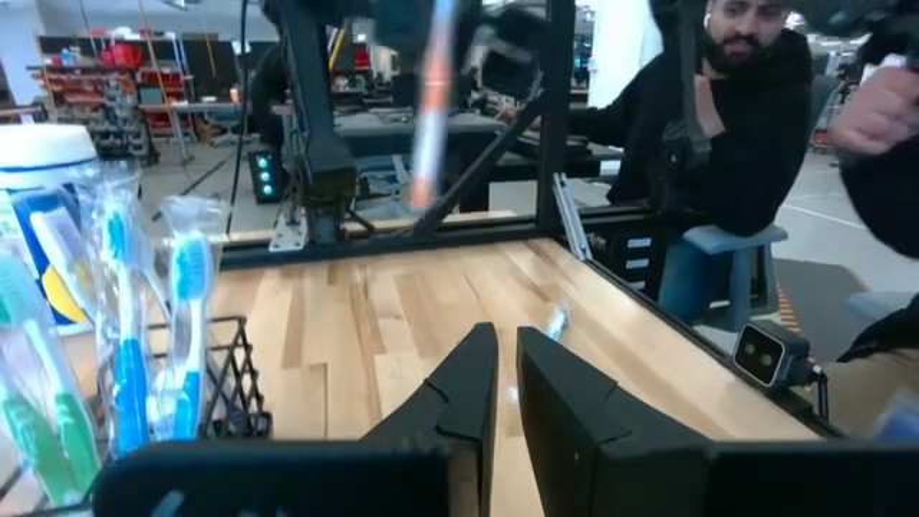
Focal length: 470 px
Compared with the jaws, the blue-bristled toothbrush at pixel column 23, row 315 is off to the left.
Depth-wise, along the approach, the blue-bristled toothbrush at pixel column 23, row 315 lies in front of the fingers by 7 cm.
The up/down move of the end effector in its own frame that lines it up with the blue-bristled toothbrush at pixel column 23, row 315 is 3 cm down.
